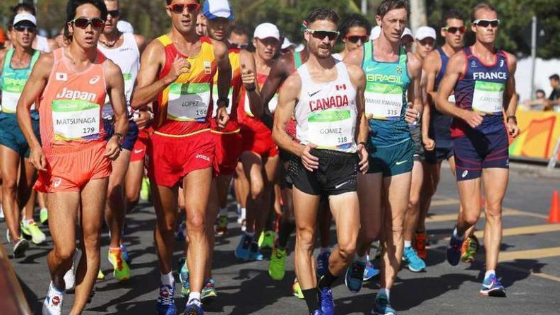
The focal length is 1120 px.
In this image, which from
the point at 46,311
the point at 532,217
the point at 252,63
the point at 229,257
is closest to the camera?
the point at 46,311

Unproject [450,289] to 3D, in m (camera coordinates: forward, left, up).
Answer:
(9.24, -1.40, -1.09)

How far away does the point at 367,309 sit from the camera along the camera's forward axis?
27.3ft

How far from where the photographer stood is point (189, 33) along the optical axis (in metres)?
7.76

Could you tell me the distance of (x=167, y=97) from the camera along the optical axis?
7770mm

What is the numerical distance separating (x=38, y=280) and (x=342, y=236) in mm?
3097

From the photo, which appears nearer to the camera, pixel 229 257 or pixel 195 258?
pixel 195 258

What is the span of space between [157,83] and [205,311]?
1.81 m

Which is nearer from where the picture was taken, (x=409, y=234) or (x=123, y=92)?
(x=123, y=92)

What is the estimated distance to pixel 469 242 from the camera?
10203mm

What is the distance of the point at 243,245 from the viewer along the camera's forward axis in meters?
10.8

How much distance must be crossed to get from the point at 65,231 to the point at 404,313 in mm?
2589

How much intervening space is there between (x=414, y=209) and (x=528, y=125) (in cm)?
1337

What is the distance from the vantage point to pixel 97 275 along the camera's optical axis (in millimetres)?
7324

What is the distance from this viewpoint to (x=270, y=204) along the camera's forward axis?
11.8 m

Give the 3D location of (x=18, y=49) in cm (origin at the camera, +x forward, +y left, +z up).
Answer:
(1113, 260, 107)

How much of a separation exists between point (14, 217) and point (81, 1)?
4.19 m

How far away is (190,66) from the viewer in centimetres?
737

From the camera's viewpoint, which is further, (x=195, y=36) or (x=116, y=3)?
(x=116, y=3)

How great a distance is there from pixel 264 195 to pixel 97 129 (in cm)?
370

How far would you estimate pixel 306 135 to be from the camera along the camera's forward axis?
753cm

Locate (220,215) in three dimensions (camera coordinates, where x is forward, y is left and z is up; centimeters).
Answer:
(1284, 68, -67)

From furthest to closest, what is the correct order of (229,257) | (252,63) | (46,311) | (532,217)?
(532,217), (229,257), (252,63), (46,311)
